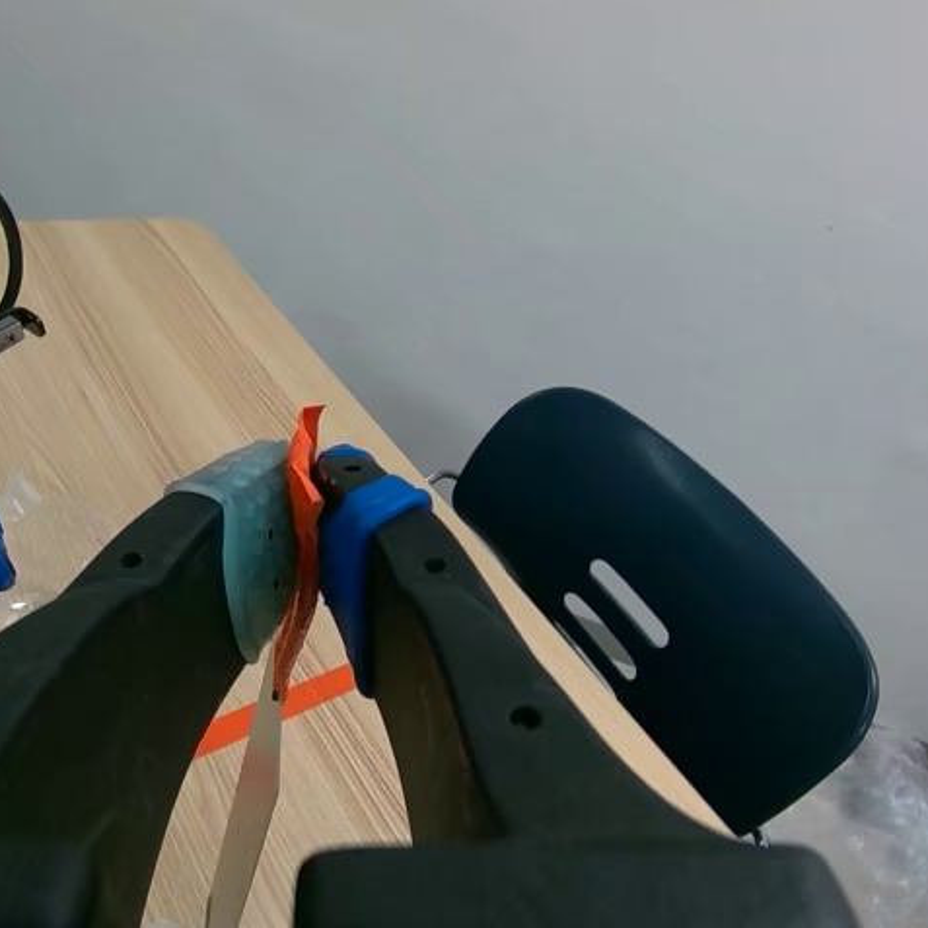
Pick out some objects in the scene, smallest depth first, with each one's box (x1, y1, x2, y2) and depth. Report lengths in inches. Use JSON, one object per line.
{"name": "orange tape strip", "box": [195, 663, 354, 759], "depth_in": 19.3}
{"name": "dark blue chair", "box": [451, 389, 877, 835], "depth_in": 27.5}

